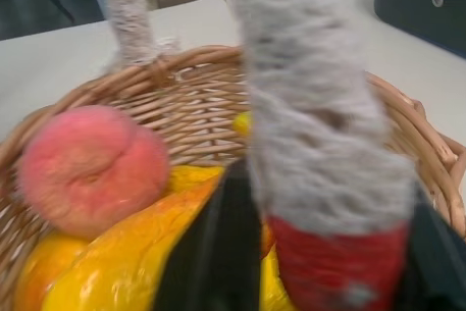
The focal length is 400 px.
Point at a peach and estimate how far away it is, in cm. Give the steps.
Pixel: (94, 167)
Opposite edges: (45, 217), (138, 124)
Apparent span = sqrt((138 - 45)^2 + (217 - 124)^2) = 132 px
True span ≈ 5.3 cm
Distance from the camera = focal length * true span / apparent span = 400 * 5.3 / 132 = 16.1 cm
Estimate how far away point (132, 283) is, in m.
0.13
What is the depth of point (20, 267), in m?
0.17
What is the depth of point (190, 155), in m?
0.24
